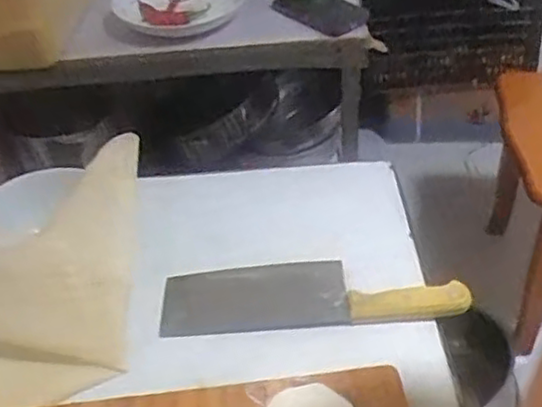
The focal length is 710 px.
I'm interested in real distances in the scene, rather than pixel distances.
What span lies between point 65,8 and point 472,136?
4.445 feet

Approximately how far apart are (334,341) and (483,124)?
153.2 centimetres

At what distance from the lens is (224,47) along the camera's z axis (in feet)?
3.411

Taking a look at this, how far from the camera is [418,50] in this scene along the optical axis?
72.83 inches

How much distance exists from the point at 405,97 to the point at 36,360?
57.03 inches

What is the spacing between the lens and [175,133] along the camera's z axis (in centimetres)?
135.7

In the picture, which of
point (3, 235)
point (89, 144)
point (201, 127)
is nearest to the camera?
point (3, 235)

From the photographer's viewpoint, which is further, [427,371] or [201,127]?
[201,127]

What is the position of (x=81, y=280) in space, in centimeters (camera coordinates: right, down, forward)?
(-17.3, 7.0, 65.1)

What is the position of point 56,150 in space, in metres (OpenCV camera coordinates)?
(-0.371, -0.092, 1.238)

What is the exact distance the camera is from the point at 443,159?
78.01 inches

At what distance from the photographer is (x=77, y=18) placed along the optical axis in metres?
1.043

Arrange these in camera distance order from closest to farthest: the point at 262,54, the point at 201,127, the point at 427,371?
the point at 427,371 < the point at 262,54 < the point at 201,127

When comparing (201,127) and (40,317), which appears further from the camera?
(201,127)

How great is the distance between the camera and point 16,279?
0.646 m

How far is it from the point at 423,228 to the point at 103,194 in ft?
4.005

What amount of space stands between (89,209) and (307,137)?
632 millimetres

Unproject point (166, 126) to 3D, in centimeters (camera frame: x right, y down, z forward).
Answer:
(-19.4, -14.3, 132.2)

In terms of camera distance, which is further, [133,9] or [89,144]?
[89,144]

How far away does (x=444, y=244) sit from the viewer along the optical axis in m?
1.836

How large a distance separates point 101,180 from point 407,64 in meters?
1.275

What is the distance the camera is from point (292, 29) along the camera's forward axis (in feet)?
3.447

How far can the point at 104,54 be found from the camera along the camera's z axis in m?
1.070
